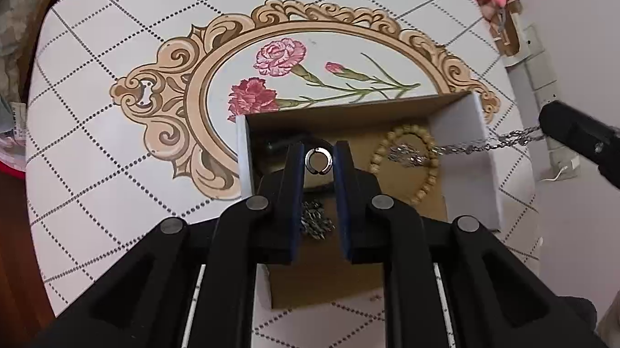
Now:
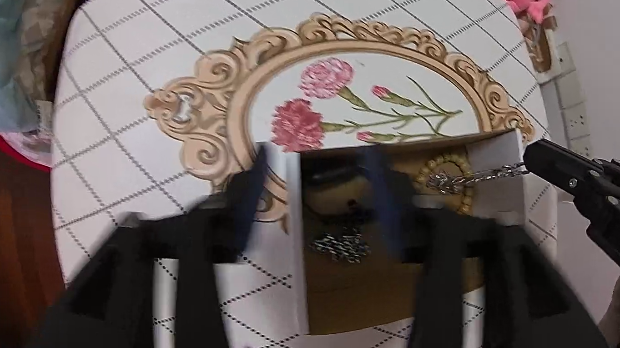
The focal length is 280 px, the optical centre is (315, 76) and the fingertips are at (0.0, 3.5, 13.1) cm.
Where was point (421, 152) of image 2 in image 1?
[379, 124]
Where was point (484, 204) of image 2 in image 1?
[452, 176]
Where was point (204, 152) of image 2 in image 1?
[165, 134]
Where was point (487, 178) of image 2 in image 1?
[452, 151]
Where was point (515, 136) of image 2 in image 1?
[473, 100]
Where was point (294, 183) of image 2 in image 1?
[243, 152]
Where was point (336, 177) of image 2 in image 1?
[291, 148]
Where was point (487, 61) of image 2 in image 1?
[445, 37]
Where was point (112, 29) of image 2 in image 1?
[80, 25]
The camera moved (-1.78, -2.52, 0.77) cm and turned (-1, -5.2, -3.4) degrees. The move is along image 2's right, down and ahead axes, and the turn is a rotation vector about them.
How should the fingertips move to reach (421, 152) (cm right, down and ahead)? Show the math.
Same point in image 1: (379, 124)
Lens distortion: too large to triangulate
Depth by eye ≈ 22.5 cm
Right of the camera ≈ 9.2 cm
Down from the camera ≈ 6.7 cm
Offset = (right, down, depth) − fingertips = (9.2, 6.7, 22.5) − (0.0, 3.5, 13.1) = (9.2, 3.2, 9.4) cm
Between the fingers? no
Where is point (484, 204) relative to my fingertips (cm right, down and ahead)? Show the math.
Same point in image 1: (452, 176)
Lens distortion: too large to triangulate
Depth by eye ≈ 20.5 cm
Right of the camera ≈ 15.6 cm
Down from the camera ≈ 11.9 cm
Offset = (right, down, depth) − fingertips = (15.6, 11.9, 20.5) − (0.0, 3.5, 13.1) = (15.6, 8.4, 7.4) cm
Between the fingers? no
